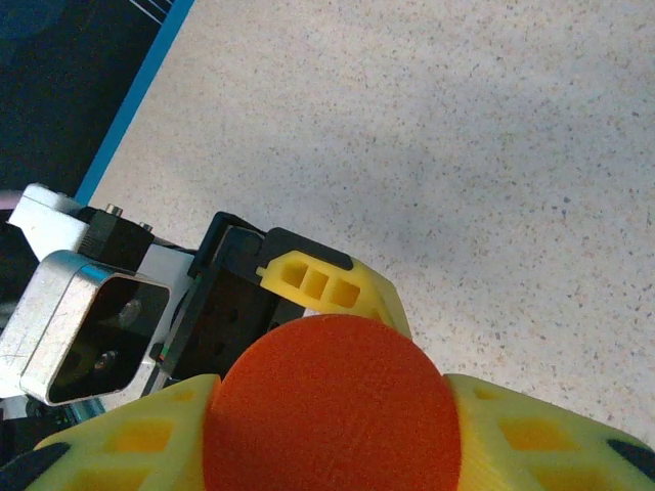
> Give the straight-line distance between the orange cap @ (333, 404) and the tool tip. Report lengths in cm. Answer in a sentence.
The gap is 1.8 centimeters.
